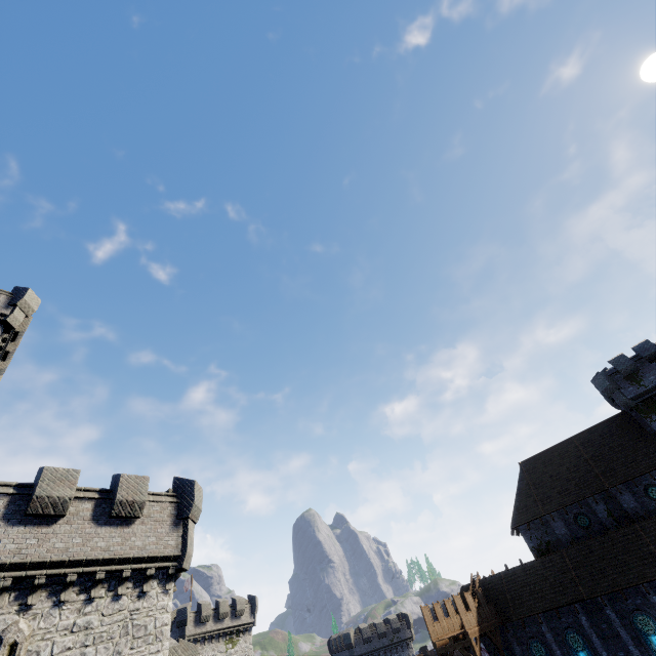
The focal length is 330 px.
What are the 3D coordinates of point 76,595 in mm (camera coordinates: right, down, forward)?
(-9842, 10443, 12828)

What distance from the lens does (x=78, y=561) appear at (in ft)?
43.2

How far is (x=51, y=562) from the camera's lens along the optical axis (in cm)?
1262

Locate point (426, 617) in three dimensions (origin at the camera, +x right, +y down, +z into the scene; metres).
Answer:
(7.97, 23.33, 26.42)

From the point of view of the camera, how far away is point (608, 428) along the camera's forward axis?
32281mm

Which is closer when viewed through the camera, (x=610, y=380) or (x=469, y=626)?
(x=469, y=626)

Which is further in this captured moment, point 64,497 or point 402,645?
point 402,645

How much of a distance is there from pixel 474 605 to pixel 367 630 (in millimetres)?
34441

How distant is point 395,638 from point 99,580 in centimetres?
5696

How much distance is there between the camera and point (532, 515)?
31688 mm

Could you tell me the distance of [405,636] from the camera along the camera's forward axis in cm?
5147

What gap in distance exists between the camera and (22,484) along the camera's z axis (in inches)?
530

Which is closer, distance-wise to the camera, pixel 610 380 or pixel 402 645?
pixel 610 380

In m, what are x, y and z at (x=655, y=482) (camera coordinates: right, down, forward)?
(27.08, 12.76, 27.12)

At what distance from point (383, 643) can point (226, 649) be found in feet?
79.9

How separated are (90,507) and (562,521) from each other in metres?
37.0

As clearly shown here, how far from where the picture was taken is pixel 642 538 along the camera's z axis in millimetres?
25094

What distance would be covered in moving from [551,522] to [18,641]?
37.7 m

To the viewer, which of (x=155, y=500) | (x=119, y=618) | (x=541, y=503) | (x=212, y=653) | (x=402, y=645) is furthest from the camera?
(x=402, y=645)

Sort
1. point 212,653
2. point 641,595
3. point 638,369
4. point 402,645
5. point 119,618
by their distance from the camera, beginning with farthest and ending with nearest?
point 402,645, point 212,653, point 638,369, point 641,595, point 119,618

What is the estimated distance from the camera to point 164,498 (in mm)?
16828

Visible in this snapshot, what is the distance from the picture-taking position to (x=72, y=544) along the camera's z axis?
43.8ft

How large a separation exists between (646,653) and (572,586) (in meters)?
4.65
